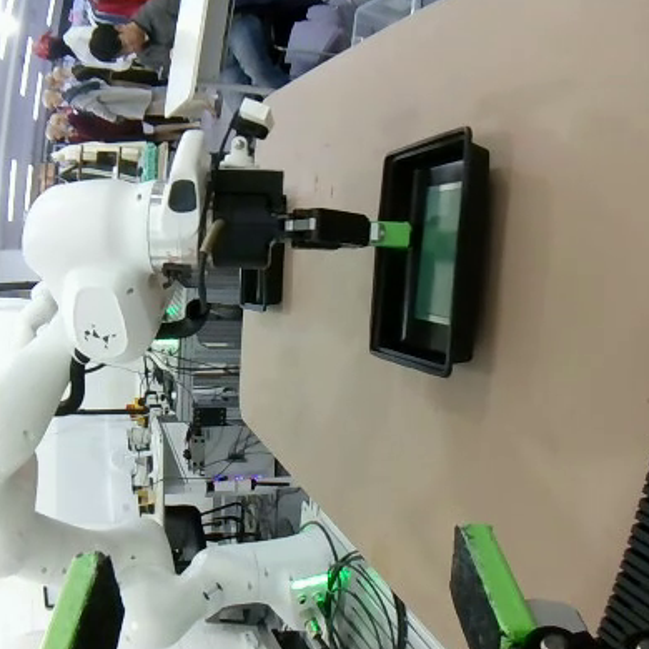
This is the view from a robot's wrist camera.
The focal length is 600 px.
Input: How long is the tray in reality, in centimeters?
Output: The maximum extent of the tray is roughly 19.7 cm.
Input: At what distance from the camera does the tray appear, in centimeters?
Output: The tray sits 54.7 cm from the camera.
